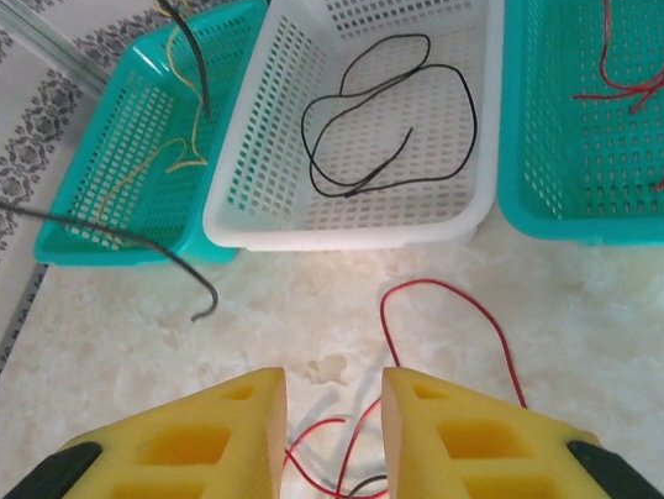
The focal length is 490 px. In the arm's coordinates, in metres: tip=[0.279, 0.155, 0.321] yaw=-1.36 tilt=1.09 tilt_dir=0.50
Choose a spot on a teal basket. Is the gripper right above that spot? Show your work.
Teal basket: at (584, 164)
Going straight down, the gripper lands at: (553, 477)
Error right in the picture ~ 0.080 m
Error up in the picture ~ 0.228 m
Picture right, in the arm's axes = (cos(yaw), sin(yaw)) = (cos(-1.36), sin(-1.36)) = (0.209, -0.978)
Picture up, in the arm's axes = (-sin(yaw), cos(yaw)) = (0.978, 0.209)
Move = error right * picture right + error up * picture up = 0.080 * (0.209, -0.978) + 0.228 * (0.978, 0.209) = (0.240, -0.031) m
Goal = tip + move = (0.279, 0.155) + (0.240, -0.031) = (0.519, 0.124) m
Length of the move = sqrt(0.240**2 + (-0.031)**2) = 0.242 m
Lined up (within 0.02 m)? 0.242 >= 0.02, so no
